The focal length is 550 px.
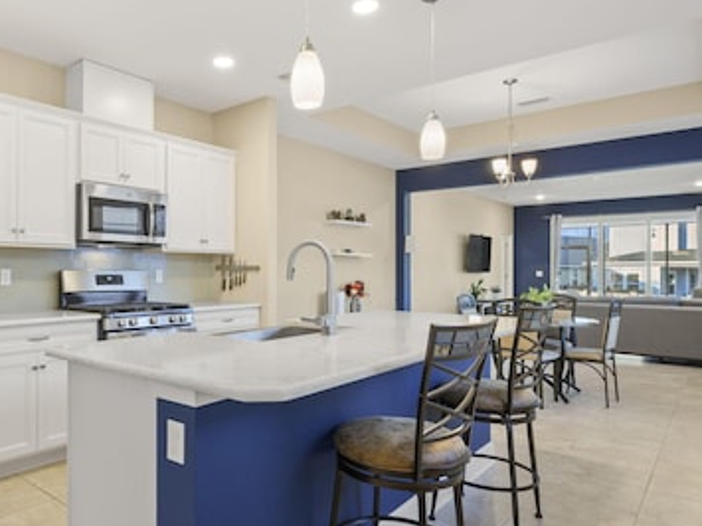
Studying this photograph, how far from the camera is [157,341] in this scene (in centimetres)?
202

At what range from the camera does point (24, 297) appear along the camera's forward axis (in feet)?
11.2

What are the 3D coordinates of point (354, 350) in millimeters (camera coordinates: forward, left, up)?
(1974, 6, -311)

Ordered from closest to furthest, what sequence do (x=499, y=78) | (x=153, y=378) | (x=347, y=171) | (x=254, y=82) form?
(x=153, y=378) → (x=254, y=82) → (x=499, y=78) → (x=347, y=171)

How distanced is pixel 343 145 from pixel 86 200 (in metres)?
3.49

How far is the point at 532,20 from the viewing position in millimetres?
3515

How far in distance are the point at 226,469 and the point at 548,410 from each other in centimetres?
408

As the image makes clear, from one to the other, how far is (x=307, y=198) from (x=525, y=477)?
3729 millimetres

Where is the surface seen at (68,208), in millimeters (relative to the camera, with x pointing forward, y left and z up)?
(3398, 1924, 370)

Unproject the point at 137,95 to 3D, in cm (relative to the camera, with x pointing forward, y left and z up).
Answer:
(394, 165, 128)

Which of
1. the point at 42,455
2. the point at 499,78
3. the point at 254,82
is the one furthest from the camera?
the point at 499,78

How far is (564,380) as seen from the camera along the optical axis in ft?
18.8

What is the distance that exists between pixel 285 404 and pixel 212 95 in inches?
133

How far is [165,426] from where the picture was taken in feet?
5.01

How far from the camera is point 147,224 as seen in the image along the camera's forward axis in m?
3.91

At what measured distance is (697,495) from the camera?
10.9ft

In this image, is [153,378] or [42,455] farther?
[42,455]

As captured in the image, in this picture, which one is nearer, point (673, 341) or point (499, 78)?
point (499, 78)

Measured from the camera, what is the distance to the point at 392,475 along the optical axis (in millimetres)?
1817

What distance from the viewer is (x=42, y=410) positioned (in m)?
2.94

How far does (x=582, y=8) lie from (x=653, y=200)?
958 centimetres

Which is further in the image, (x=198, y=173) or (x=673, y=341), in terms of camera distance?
(x=673, y=341)

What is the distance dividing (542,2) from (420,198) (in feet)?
19.0
